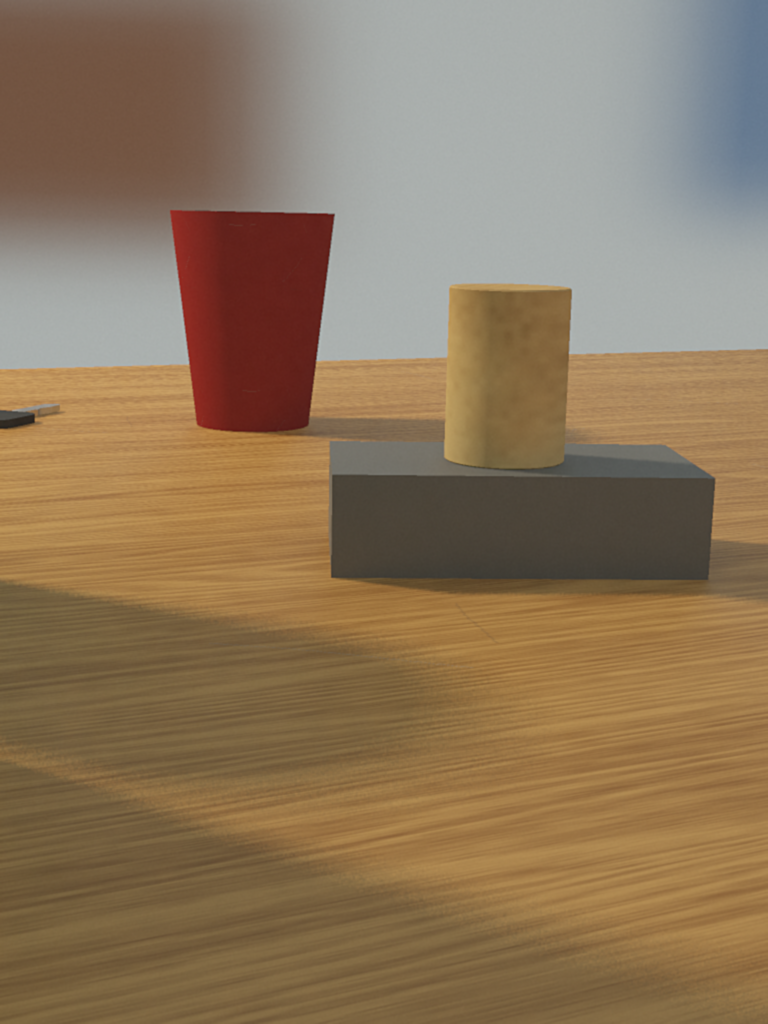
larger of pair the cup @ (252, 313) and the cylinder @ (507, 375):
the cup
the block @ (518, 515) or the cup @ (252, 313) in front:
the block
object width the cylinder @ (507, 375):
2.9 centimeters
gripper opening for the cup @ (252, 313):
5.4 centimeters
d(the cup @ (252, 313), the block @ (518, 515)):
23.0 centimeters
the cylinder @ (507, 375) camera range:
33.5 centimeters
